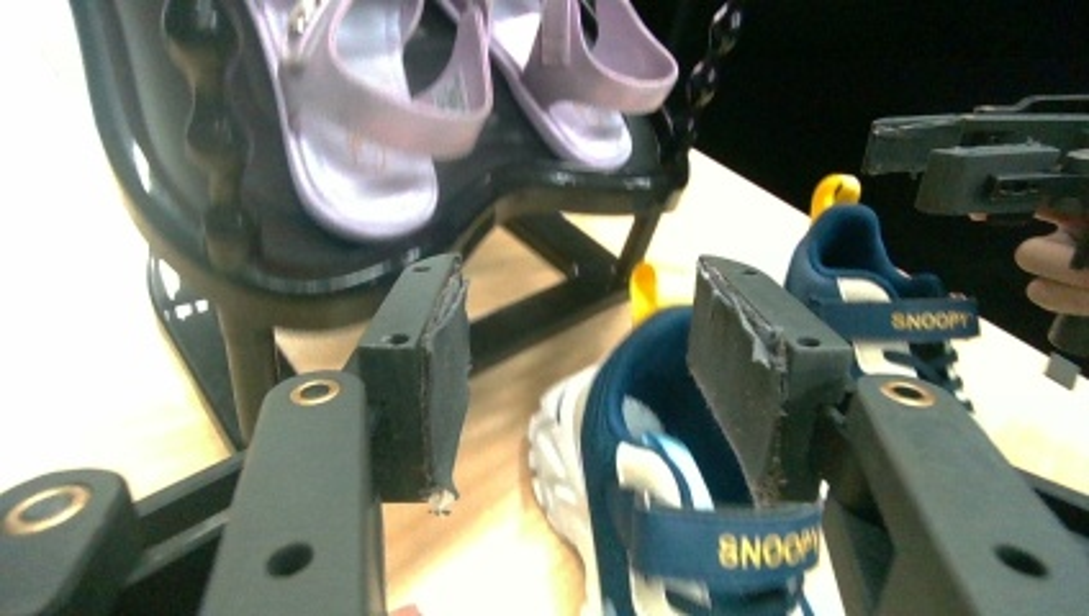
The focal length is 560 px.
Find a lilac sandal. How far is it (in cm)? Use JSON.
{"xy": [368, 132], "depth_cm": 17.4}
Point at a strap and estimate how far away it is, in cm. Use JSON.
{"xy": [936, 319], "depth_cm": 27.9}
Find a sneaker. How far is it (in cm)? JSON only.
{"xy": [887, 309], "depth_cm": 28.3}
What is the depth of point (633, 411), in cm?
21.8
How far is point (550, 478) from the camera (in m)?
0.25
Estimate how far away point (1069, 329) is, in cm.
26.6
